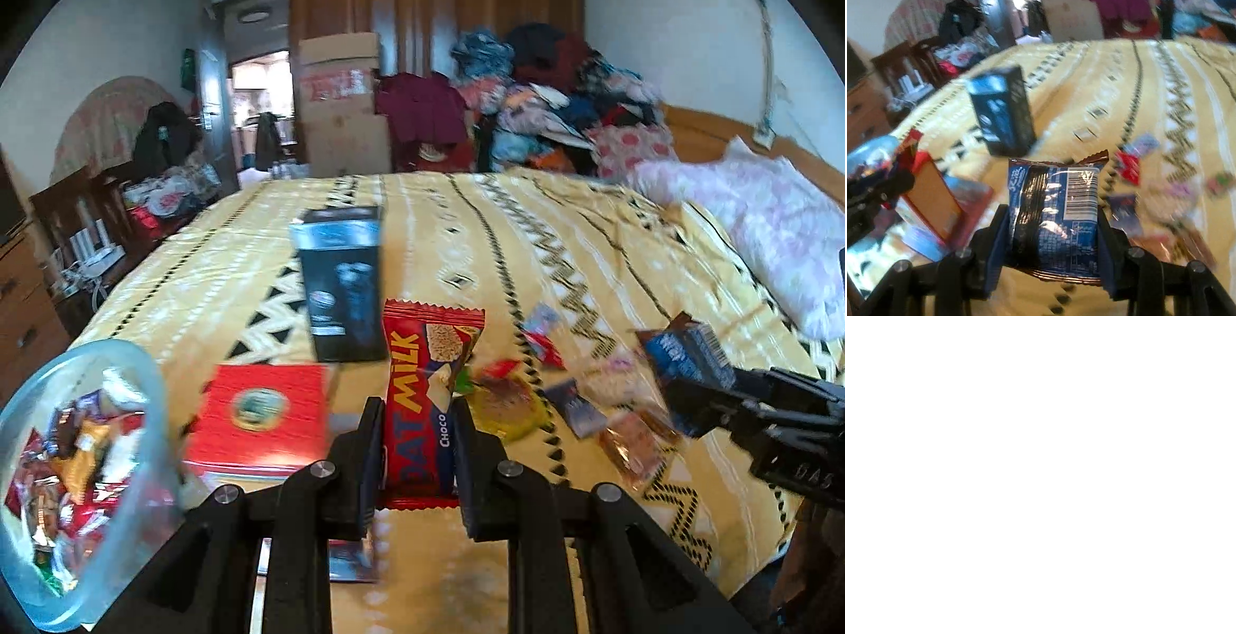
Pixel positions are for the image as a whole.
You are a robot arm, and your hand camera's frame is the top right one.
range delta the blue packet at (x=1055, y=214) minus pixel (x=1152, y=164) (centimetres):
-26.3
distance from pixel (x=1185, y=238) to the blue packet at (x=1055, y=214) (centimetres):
24.2
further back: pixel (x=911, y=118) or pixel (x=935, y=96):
pixel (x=935, y=96)
